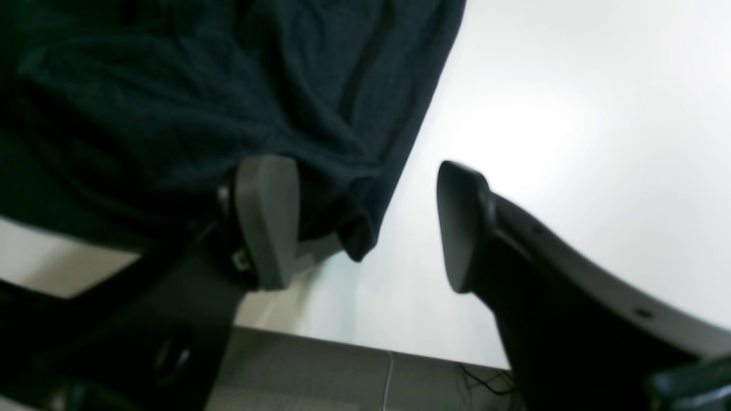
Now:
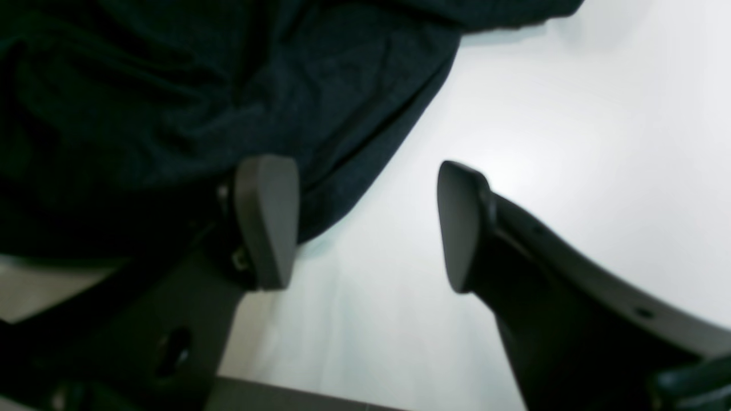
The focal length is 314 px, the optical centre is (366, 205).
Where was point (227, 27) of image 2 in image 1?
out of view
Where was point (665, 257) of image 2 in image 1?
[705, 189]
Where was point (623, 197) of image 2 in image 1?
[659, 124]
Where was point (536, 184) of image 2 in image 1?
[563, 112]
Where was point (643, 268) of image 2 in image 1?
[682, 201]
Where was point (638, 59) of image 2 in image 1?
out of view
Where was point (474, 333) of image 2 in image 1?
hidden
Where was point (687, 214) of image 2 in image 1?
[729, 141]
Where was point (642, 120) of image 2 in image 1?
[677, 38]
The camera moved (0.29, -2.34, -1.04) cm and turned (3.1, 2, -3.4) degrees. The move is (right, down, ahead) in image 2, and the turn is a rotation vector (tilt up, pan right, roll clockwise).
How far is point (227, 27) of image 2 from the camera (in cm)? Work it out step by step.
Match in image 1: out of view, so can't triangulate
Depth ≈ 15.2 cm
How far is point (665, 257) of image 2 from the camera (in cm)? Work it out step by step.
Match in image 1: (705, 189)
Lens distortion: too large to triangulate
Depth ≈ 21.7 cm
